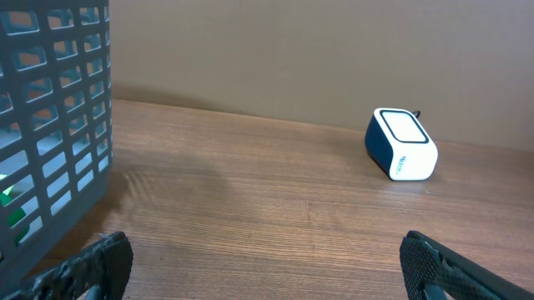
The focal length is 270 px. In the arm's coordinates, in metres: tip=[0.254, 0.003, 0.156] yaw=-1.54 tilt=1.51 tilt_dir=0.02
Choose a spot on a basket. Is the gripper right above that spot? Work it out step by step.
Basket: at (56, 155)
Spot straight below the gripper: below the image
Gap right in the image: about -0.172 m
Gap up in the image: about 0.130 m
Image right, in the arm's axes = (cos(yaw), sin(yaw)) = (cos(-1.54), sin(-1.54)) = (0.031, -1.000)
Image up, in the arm's axes = (-sin(yaw), cos(yaw)) = (1.000, 0.031)
Move = gap right * image right + gap up * image up = -0.172 * (0.031, -1.000) + 0.130 * (1.000, 0.031) = (0.125, 0.176) m
Goal = tip + move = (0.254, 0.003) + (0.125, 0.176) = (0.379, 0.179) m
Distance to move = sqrt(0.125^2 + 0.176^2) = 0.216 m
Lined up (within 0.02 m)? 0.216 >= 0.02, so no
